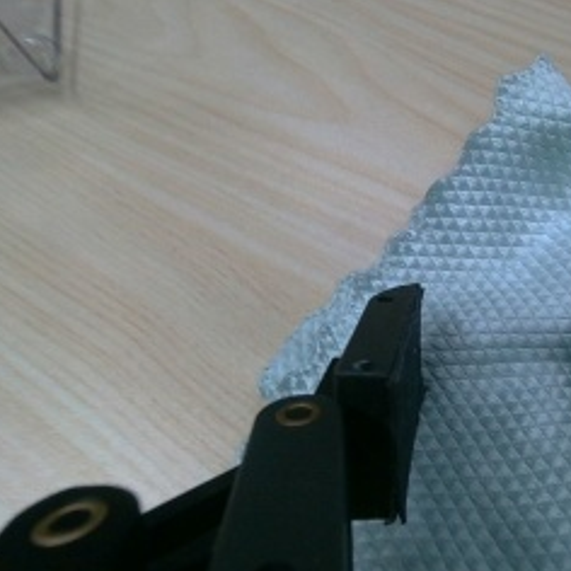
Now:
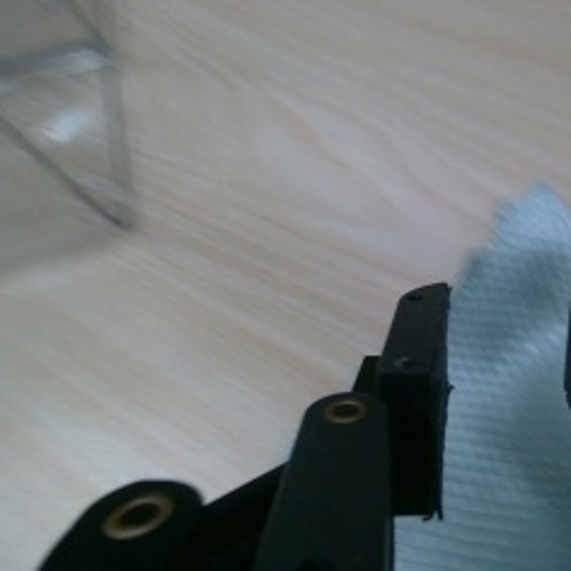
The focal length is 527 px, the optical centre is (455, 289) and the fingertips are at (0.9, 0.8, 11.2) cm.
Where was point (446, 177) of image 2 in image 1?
[405, 81]
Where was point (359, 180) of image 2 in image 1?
[310, 78]
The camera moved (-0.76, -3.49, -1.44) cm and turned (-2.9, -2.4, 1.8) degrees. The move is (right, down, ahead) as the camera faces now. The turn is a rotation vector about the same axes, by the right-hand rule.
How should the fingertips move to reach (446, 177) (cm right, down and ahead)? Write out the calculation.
In image 1: (405, 81)
Lens distortion: small
With the camera's turn undone = (405, 81) rotated by (2.9, 2.4, -1.8) degrees = (419, 52)
Parallax in y = 52 - 177 = -125 px
Pixels from centre = 52 - 289 = -237 px
Depth = (focal length * move down - pixels from centre * move ahead) / parallax = (527 * (-3.49) - (-237) * (-1.44)) / (-125) = (-1839.23 - 341.28) / (-125) = -2180.51 / (-125) = 17.4 cm
Right of the camera = (x - centre x) * depth / focal length = (446 - 455) * 17.4 / 527 = -0.3 cm
Down from the camera = (y - centre y) * depth / focal length = (177 - 289) * 17.4 / 527 = -3.7 cm
From the fingertips = (right, down, depth) - fingertips = (-0.3, -3.7, 17.4) - (0.9, 0.8, 11.2) = (-1.2, -4.5, 6.2) cm
Would the fingertips close on that exact spot? no
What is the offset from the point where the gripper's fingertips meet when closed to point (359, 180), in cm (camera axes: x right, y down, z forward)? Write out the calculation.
In image 1: (310, 78)
Lens distortion: small
With the camera's turn undone = (310, 78) rotated by (2.9, 2.4, -1.8) degrees = (324, 53)
Parallax in y = 53 - 180 = -127 px
Pixels from centre = 53 - 289 = -236 px
Depth = (focal length * move down - pixels from centre * move ahead) / parallax = (527 * (-3.49) - (-236) * (-1.44)) / (-127) = (-1839.23 - 339.84) / (-127) = -2179.07 / (-127) = 17.2 cm
Right of the camera = (x - centre x) * depth / focal length = (359 - 455) * 17.2 / 527 = -3.1 cm
Down from the camera = (y - centre y) * depth / focal length = (180 - 289) * 17.2 / 527 = -3.6 cm
From the fingertips = (right, down, depth) - fingertips = (-3.1, -3.6, 17.2) - (0.9, 0.8, 11.2) = (-4.0, -4.4, 6.0) cm
Would the fingertips close on that exact spot? no
